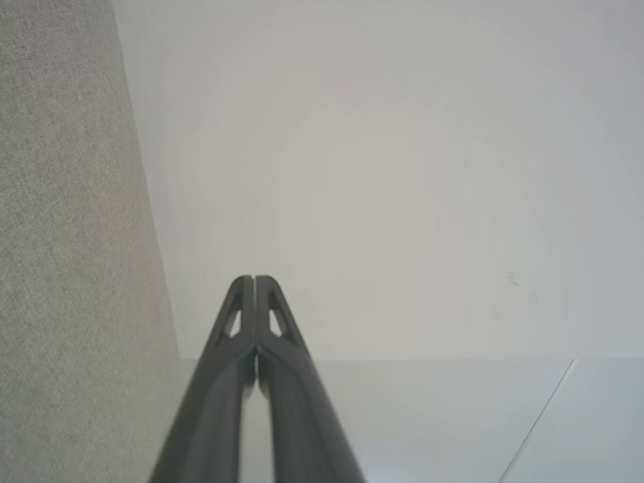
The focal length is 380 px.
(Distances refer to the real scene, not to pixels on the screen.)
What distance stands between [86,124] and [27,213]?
97mm

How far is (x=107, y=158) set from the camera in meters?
0.279

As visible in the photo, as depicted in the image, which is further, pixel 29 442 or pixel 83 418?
pixel 83 418

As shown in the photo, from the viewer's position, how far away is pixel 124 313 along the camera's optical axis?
0.318 m

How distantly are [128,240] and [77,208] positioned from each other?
0.098 meters

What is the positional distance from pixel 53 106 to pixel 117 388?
23.1cm

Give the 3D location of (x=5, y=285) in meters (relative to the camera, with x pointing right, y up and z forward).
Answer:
(-0.155, -0.022, 0.163)

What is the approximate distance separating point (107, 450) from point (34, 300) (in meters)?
0.167

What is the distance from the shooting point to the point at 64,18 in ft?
0.708

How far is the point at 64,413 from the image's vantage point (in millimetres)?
221

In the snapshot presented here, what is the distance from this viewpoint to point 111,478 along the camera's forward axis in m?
0.295

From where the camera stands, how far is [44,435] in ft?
0.656

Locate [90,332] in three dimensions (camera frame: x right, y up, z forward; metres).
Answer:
(-0.165, -0.066, 0.251)

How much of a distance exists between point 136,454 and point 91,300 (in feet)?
0.638

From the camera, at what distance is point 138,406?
355 mm

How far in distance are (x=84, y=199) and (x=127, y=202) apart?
3.54 inches

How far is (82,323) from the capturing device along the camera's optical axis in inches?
9.40

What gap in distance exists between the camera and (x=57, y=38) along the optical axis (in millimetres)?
206

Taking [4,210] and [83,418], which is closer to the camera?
[4,210]

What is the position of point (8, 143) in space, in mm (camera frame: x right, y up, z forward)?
(-156, 49, 163)

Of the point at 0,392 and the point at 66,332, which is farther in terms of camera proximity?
the point at 66,332
